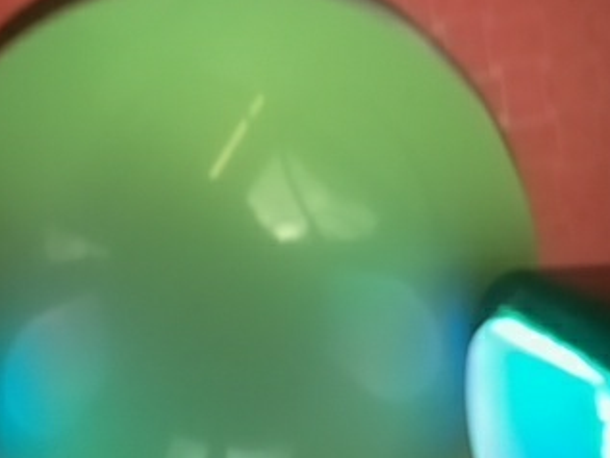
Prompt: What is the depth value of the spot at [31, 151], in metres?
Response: approximately 0.060 m

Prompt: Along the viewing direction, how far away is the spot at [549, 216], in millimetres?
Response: approximately 105 mm

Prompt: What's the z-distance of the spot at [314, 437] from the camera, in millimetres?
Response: approximately 70 mm

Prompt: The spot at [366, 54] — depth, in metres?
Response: approximately 0.064 m

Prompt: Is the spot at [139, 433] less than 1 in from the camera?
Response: no

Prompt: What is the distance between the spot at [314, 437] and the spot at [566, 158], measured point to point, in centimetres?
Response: approximately 6.3 cm

